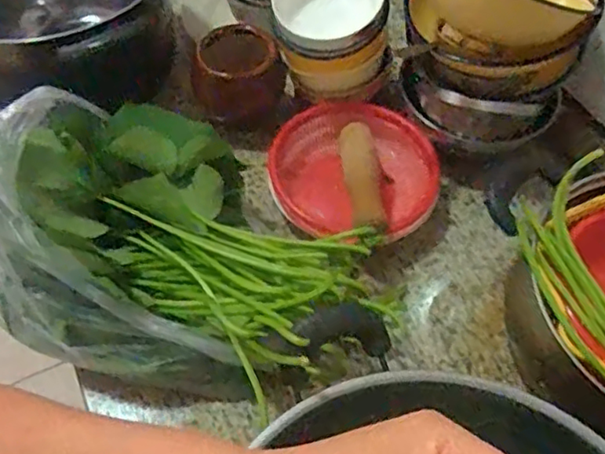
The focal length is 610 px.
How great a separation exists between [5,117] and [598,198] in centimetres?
51.1

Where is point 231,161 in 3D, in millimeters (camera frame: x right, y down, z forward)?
(-68, -63, 580)

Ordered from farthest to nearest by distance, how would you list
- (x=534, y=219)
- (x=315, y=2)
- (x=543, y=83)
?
1. (x=315, y=2)
2. (x=543, y=83)
3. (x=534, y=219)

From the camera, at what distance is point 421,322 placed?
60.7 cm

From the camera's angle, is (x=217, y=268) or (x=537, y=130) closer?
(x=217, y=268)

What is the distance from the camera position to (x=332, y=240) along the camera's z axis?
56.1 cm

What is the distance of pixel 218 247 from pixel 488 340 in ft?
0.91

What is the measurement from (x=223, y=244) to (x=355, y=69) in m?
0.27

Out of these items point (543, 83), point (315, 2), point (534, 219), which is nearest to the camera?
point (534, 219)

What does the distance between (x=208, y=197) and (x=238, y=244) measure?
0.184 feet

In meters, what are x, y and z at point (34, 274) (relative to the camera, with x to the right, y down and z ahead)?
(-0.220, 0.039, 0.487)

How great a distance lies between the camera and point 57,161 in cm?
54.1

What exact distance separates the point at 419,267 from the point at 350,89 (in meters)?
0.22

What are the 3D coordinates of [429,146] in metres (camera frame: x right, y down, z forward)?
(0.136, -0.087, 0.661)

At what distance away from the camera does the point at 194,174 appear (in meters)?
0.57

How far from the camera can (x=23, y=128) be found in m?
0.48

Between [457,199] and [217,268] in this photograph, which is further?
[457,199]

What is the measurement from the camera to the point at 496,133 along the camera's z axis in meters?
0.64

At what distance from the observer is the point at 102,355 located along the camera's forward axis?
1.683ft

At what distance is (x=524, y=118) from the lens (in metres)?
0.63

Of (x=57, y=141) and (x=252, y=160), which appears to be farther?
(x=252, y=160)

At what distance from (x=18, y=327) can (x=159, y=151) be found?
0.661 feet

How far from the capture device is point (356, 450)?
0.24m
